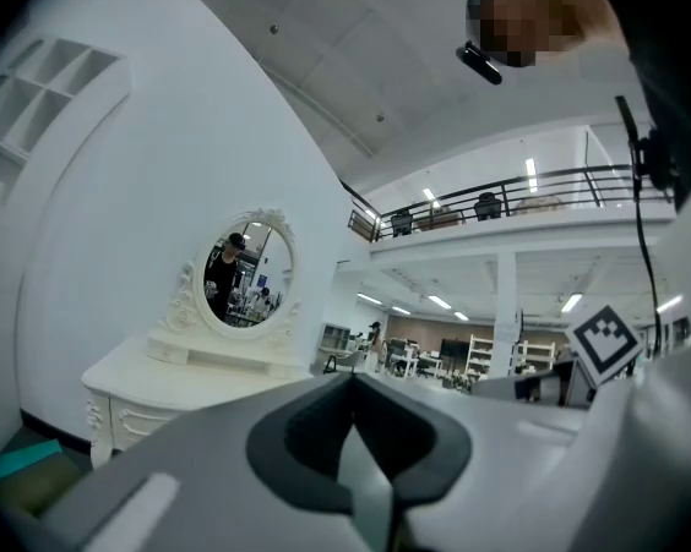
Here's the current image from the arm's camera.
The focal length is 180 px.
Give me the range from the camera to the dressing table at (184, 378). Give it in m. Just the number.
0.5
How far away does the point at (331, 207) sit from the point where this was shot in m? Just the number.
1.2
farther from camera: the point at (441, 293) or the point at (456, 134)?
point at (441, 293)
